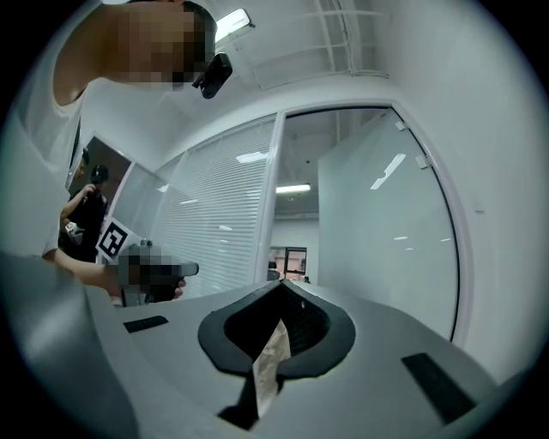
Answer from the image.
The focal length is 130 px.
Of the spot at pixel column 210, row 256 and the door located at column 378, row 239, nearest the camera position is the door located at column 378, row 239.
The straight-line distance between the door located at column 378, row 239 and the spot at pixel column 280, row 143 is 77 centimeters.
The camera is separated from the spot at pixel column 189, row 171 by 103 centimeters.
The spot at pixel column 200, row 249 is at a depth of 67 centimeters.
